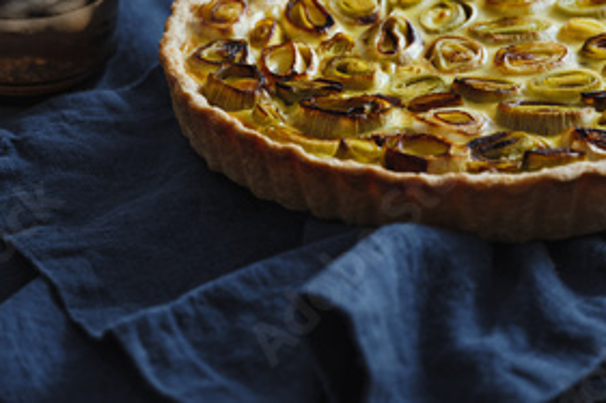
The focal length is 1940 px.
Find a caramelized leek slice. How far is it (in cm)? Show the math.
Pixel: (343, 115)
Edges: (298, 119), (393, 106)
Size in pixels = sqrt((393 - 298)^2 + (119 - 106)^2) = 96 px
Real size: about 3.7 cm
Distance from the camera = focal length * real size / size in pixels = 1940 * 3.7 / 96 = 74.8 cm
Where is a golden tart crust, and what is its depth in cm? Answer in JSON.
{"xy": [484, 190], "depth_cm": 71.6}
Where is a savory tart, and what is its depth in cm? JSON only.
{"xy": [471, 74], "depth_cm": 79.3}
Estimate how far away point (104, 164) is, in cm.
79.0
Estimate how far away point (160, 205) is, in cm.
76.0
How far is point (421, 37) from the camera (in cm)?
82.0
